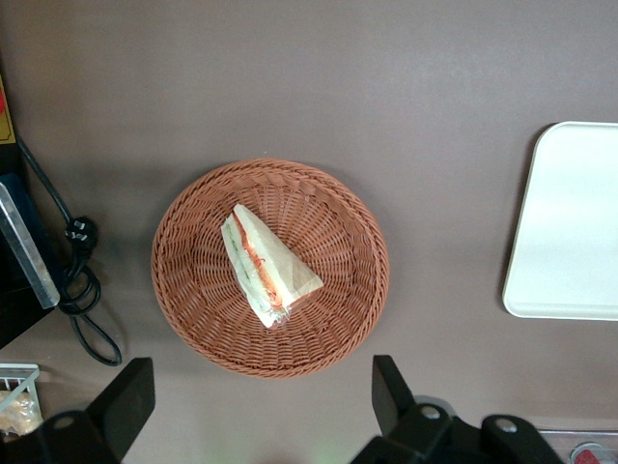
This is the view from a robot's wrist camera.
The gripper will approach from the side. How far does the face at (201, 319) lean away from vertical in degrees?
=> 33 degrees
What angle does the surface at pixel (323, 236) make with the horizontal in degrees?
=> 2 degrees
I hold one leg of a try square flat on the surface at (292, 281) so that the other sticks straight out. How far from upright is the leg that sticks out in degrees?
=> 83 degrees
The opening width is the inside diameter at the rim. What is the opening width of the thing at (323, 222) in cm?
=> 27cm
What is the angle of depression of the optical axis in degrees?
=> 72 degrees
